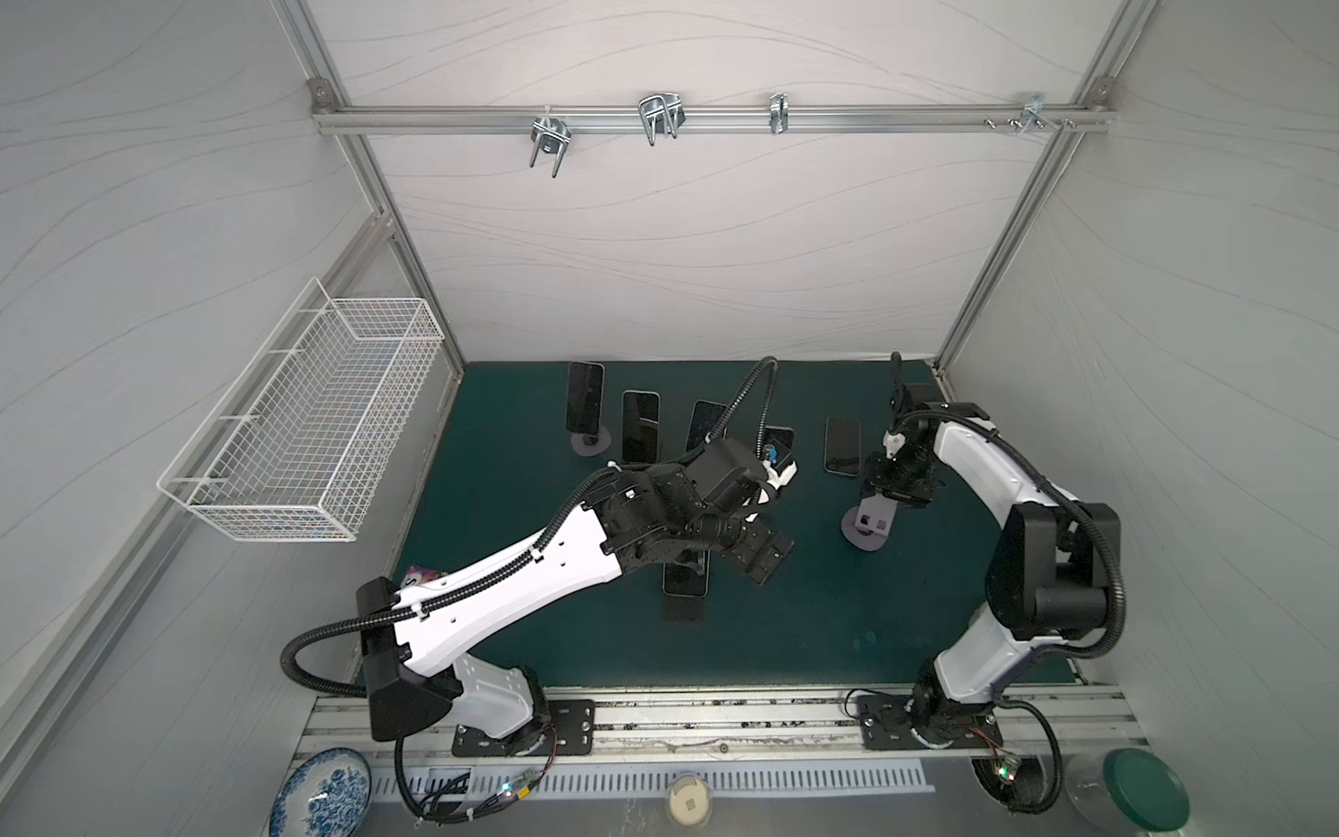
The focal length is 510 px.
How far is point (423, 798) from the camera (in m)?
0.691
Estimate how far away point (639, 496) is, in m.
0.466
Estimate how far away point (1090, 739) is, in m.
0.752
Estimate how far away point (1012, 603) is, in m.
0.500
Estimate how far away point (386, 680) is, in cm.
37.6
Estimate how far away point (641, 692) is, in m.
0.801
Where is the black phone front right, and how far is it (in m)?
(843, 436), 1.103 m
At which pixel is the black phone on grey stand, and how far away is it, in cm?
(710, 414), 97.4 cm
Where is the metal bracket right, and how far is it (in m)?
(1035, 113), 0.784 m
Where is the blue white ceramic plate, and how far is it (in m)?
(328, 794), 0.686 m
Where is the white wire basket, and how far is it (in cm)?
(296, 455), 68.7 cm
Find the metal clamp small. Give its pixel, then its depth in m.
(779, 115), 0.807 m
